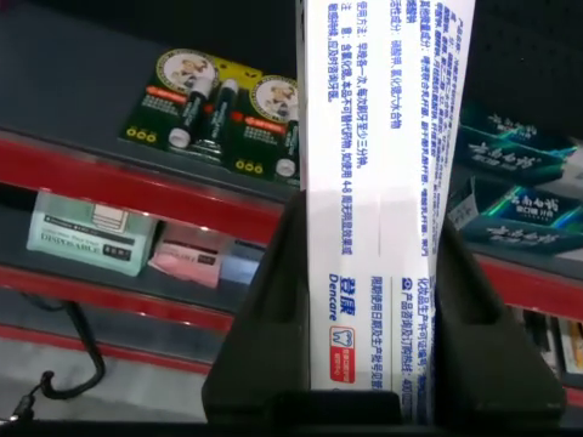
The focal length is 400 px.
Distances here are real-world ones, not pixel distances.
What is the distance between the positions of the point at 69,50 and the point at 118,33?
46 mm

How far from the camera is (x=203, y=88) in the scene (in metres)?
0.359

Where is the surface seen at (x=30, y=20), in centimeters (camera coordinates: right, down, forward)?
(-22.9, -17.5, 37.3)

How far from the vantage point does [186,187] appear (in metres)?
0.320

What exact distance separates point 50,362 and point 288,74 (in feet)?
3.140

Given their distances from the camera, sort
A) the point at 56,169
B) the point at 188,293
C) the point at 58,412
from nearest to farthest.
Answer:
the point at 56,169 → the point at 188,293 → the point at 58,412

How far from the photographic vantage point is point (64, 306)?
0.996 meters

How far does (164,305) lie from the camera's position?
0.691m

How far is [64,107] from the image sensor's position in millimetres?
334

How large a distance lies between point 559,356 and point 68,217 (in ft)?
3.021

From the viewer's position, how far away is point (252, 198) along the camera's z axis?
12.88 inches

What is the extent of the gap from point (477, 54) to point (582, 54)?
129 millimetres

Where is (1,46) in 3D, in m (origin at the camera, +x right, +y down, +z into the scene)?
(-0.239, -0.142, 0.352)

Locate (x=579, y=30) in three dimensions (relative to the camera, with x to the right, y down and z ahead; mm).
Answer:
(349, -228, 458)

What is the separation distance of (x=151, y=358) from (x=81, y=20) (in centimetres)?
84.9

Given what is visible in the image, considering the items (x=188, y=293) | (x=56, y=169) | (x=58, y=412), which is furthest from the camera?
(x=58, y=412)

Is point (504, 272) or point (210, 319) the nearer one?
point (504, 272)

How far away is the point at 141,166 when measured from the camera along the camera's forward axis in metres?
0.320

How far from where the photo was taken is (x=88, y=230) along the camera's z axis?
2.175ft

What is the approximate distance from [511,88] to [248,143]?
394 millimetres

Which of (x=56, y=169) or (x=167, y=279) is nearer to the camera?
(x=56, y=169)

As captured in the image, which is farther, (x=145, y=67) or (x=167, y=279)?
(x=167, y=279)

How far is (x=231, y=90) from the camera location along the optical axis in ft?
1.185
